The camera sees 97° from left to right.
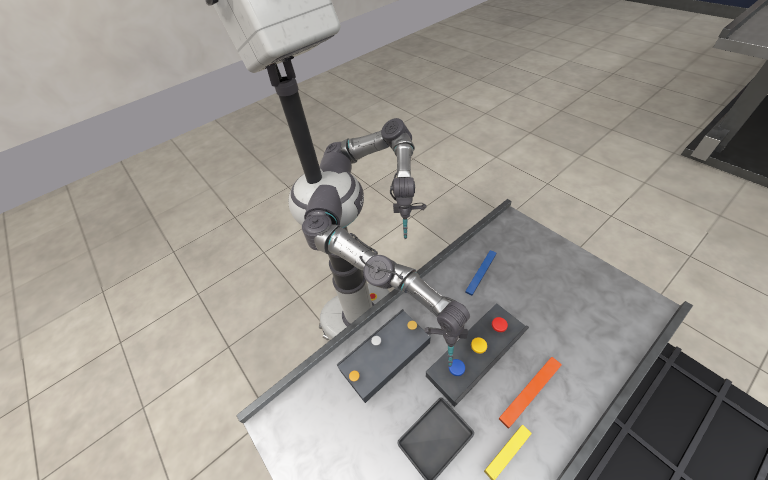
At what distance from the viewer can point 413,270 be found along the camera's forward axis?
2.943 feet

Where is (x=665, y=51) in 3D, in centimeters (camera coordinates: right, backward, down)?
(322.4, -392.5, -215.9)

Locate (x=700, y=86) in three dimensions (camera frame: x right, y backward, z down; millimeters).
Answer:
(3142, -3402, -1524)

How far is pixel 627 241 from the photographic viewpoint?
228.3cm

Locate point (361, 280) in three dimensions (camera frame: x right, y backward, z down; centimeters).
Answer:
(-10.0, -152.0, 18.0)

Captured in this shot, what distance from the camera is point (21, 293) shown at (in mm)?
2428

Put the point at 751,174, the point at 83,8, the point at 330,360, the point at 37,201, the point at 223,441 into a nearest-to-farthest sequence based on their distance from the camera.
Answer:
the point at 330,360 < the point at 223,441 < the point at 751,174 < the point at 37,201 < the point at 83,8

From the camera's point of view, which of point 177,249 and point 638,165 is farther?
point 638,165

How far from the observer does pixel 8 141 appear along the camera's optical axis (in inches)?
145.88

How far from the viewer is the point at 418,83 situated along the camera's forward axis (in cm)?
392.3

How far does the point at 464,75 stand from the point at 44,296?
431.1cm

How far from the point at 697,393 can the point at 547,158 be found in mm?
1898

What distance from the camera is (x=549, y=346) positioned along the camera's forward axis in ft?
3.62

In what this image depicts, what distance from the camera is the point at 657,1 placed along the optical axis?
4759 mm

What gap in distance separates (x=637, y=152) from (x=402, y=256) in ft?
7.24

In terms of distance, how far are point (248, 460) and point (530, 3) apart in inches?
259.62

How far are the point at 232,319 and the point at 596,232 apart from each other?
248.0 centimetres

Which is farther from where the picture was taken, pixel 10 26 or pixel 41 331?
pixel 10 26

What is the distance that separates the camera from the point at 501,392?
102.7cm

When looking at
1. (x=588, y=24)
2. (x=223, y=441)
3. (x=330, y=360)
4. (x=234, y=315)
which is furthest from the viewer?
(x=588, y=24)

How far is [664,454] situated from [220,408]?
6.960ft

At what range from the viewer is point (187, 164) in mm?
3273

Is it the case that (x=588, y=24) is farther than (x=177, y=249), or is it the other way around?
(x=588, y=24)
